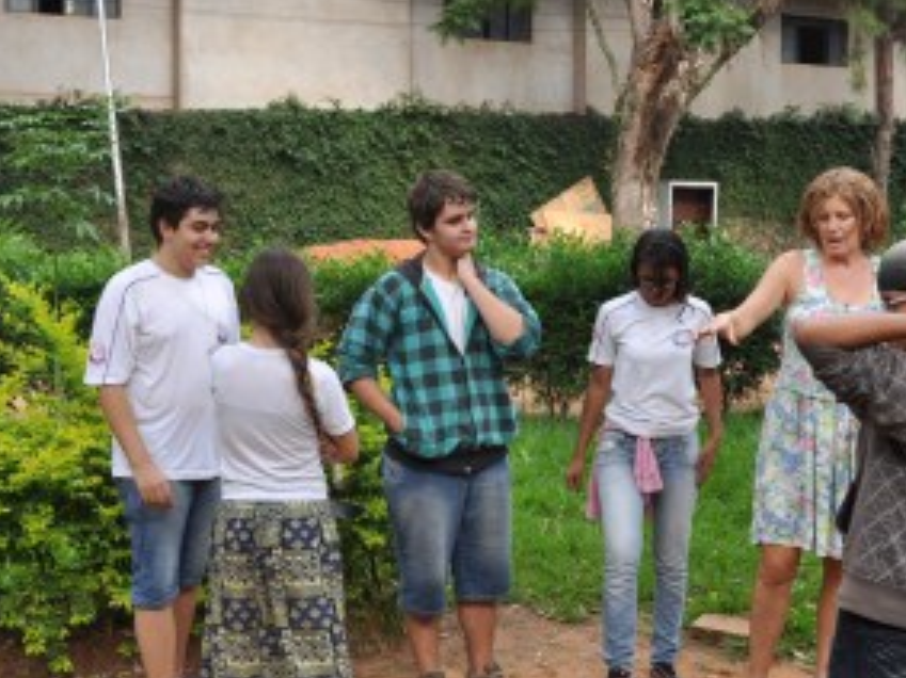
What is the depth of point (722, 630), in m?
6.00
